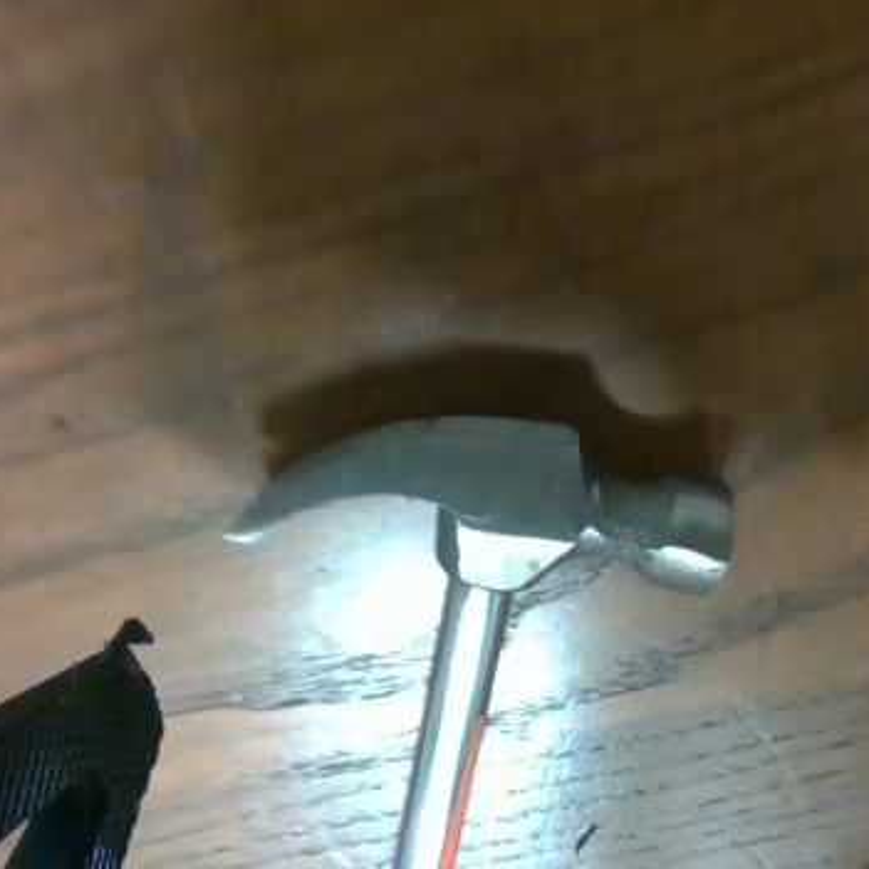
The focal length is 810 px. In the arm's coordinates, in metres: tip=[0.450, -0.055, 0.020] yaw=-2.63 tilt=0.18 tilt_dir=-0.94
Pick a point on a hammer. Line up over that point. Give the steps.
Hammer: at (543, 511)
Spot straight below the gripper: (536, 594)
Gap right in the image: about 0.001 m
Gap up in the image: about 0.019 m
Image right, in the arm's axes = (cos(yaw), sin(yaw)) = (cos(-2.63), sin(-2.63)) = (-0.872, -0.490)
Image up, in the arm's axes = (-sin(yaw), cos(yaw)) = (0.490, -0.872)
Move = gap right * image right + gap up * image up = 0.001 * (-0.872, -0.490) + 0.019 * (0.490, -0.872) = (0.008, -0.017) m
Target = tip + move = (0.450, -0.055) + (0.008, -0.017) = (0.458, -0.072) m
Length of the move = sqrt(0.008^2 + (-0.017)^2) = 0.019 m
Already lined up (within 0.02 m)? 0.019 < 0.02, so yes
